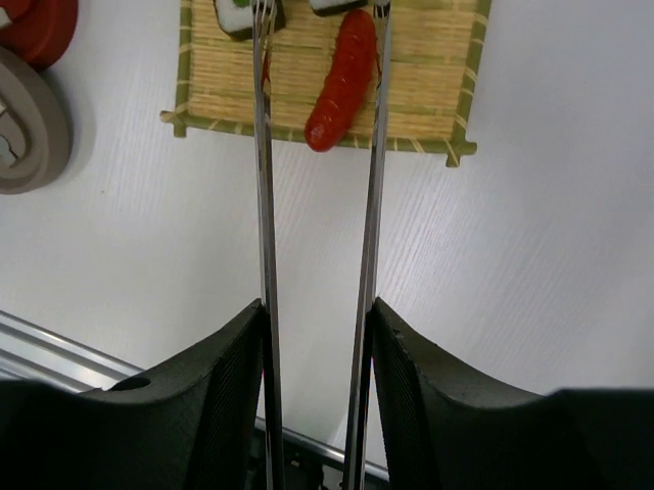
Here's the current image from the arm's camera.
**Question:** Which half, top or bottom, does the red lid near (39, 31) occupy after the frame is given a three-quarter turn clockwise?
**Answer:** bottom

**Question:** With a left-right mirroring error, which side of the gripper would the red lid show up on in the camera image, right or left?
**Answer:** right

